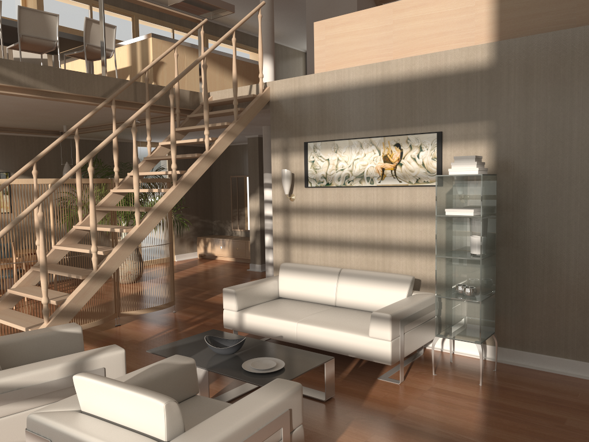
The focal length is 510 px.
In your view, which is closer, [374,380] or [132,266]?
[374,380]

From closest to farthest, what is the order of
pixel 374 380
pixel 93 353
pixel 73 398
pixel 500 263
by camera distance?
pixel 73 398 → pixel 93 353 → pixel 374 380 → pixel 500 263

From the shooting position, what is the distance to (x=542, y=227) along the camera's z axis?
4122mm

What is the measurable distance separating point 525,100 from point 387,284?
6.20 feet

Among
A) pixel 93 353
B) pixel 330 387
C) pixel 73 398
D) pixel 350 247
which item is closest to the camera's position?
pixel 73 398

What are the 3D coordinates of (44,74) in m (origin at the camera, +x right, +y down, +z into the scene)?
(-2.36, -1.38, 4.80)

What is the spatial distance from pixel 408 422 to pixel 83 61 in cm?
729

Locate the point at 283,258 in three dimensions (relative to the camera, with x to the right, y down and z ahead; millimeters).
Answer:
(-128, 428, 5799)

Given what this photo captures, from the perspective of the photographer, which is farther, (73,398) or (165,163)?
(165,163)

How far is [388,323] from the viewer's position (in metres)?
3.78

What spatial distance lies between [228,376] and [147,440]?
1.42 meters

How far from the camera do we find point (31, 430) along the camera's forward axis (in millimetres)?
2211

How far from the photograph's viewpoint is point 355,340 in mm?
3968

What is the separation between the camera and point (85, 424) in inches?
82.9

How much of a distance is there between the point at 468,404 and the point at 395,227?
6.05 ft

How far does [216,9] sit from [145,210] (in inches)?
194

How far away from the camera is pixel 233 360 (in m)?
3.65

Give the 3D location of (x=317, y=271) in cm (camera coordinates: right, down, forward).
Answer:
(22, 50, 497)

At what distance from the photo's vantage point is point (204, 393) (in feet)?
11.6

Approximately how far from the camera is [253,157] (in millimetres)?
8997

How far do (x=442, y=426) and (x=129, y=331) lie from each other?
11.5ft

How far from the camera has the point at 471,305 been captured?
4237mm

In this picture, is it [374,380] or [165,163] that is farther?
[165,163]
